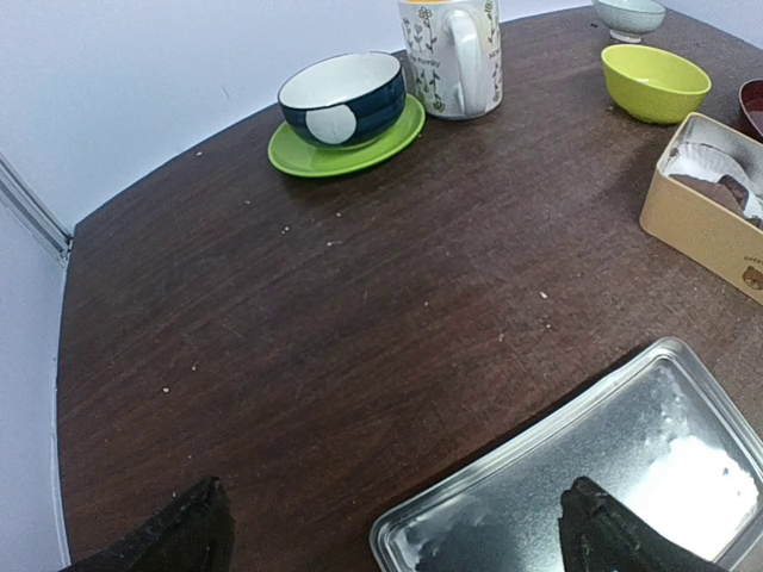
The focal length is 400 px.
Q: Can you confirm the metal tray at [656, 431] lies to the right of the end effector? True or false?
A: True.
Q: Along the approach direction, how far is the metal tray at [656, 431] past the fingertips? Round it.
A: Roughly 0.06 m.
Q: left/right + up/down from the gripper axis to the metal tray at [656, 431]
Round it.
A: 0.13 m to the right; 0.05 m down.
